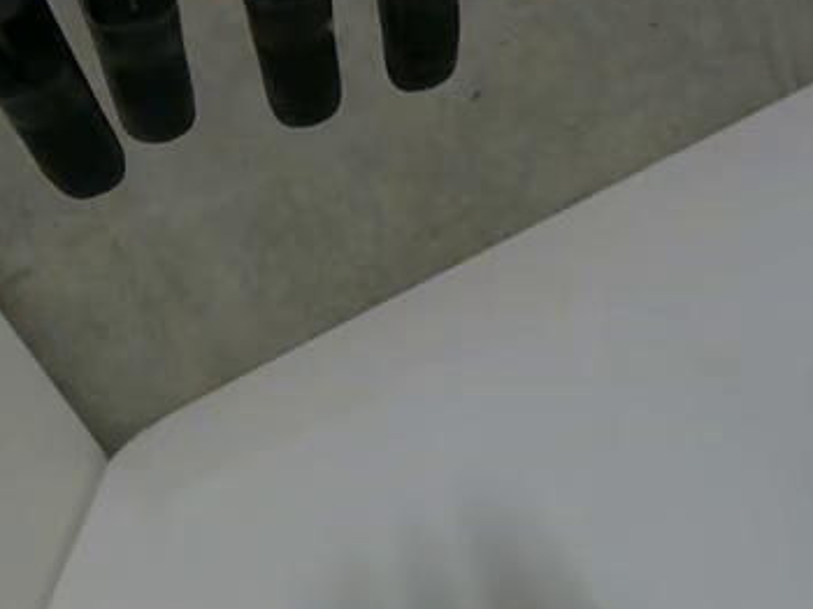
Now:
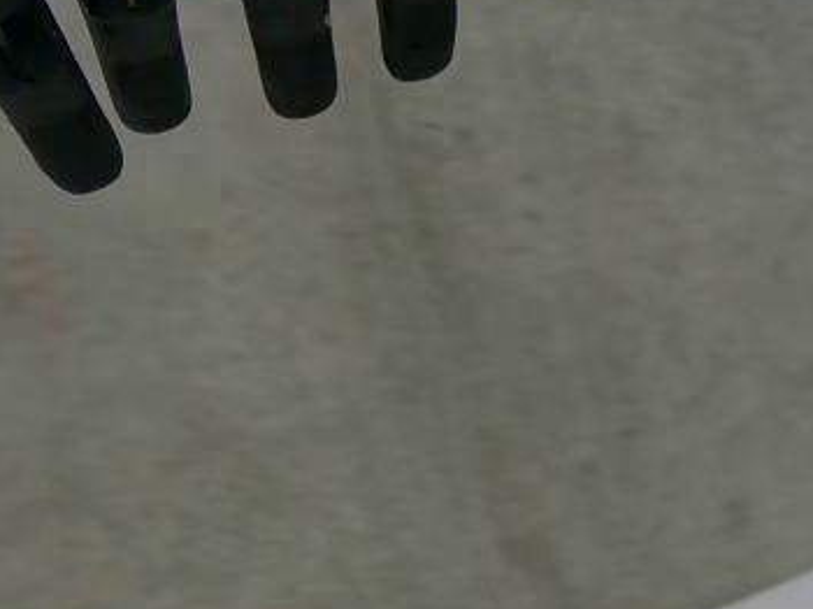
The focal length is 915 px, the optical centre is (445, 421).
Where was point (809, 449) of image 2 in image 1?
out of view
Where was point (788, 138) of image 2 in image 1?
out of view
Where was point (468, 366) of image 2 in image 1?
out of view
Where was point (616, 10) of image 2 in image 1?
out of view
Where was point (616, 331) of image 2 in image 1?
out of view
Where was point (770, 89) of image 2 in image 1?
out of view
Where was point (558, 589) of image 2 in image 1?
out of view
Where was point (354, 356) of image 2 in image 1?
out of view
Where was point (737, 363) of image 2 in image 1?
out of view
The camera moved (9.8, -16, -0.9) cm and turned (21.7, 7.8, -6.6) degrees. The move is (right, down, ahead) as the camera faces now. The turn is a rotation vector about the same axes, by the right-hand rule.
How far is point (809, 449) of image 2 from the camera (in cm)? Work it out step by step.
In image 1: out of view, so can't triangulate
Depth ≈ 77.1 cm
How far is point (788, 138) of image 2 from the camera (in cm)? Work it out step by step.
In image 1: out of view, so can't triangulate
Depth ≈ 74.9 cm
